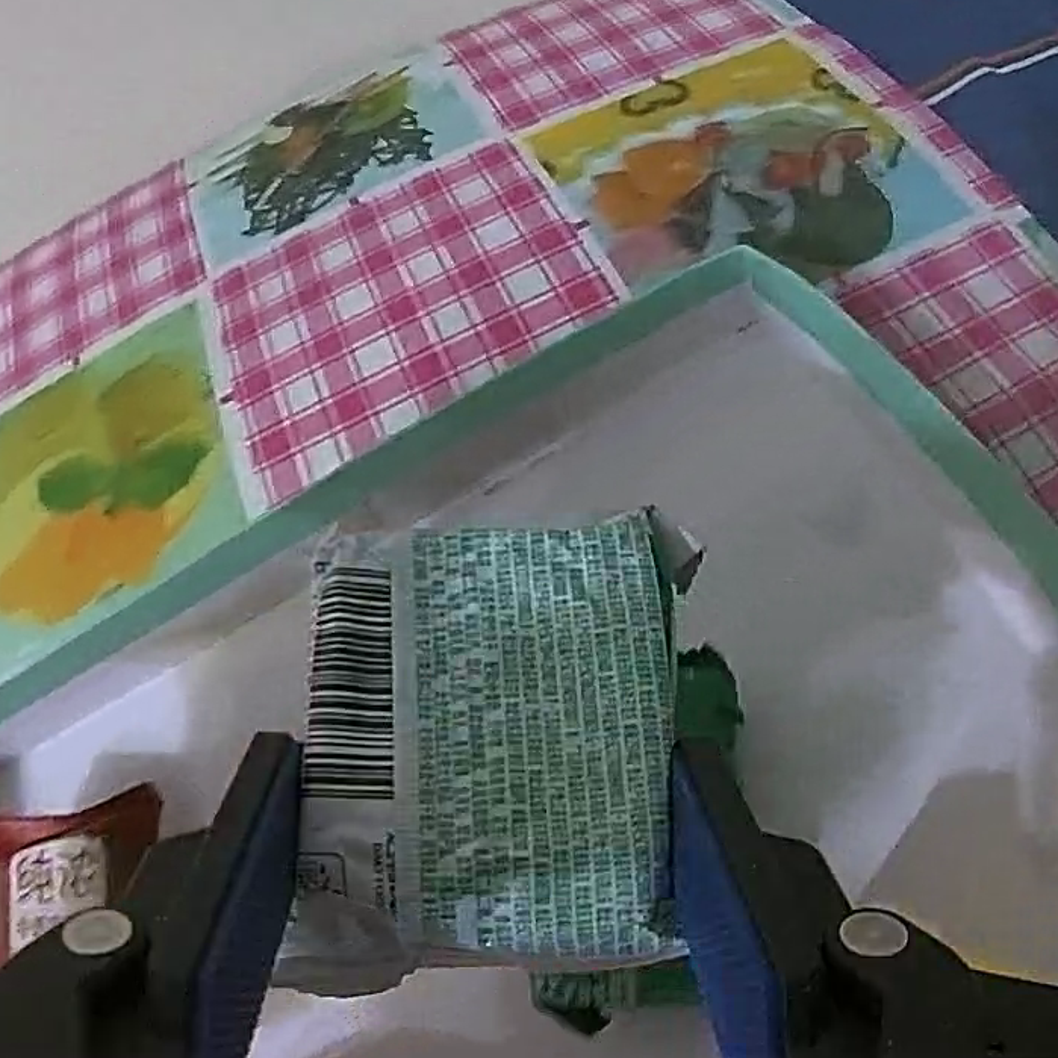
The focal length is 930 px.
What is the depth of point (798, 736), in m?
0.191
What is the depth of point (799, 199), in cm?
26.6
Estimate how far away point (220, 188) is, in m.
0.348
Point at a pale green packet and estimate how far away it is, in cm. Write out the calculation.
Pixel: (494, 677)
Edge pixels: (304, 755), (670, 749)
Apparent size = √((670 − 304)² + (755 − 749)²) = 366 px
Physical size ≈ 4.6 cm
Distance = focal length × physical size ÷ apparent size = 930 × 4.6 ÷ 366 = 11.7 cm
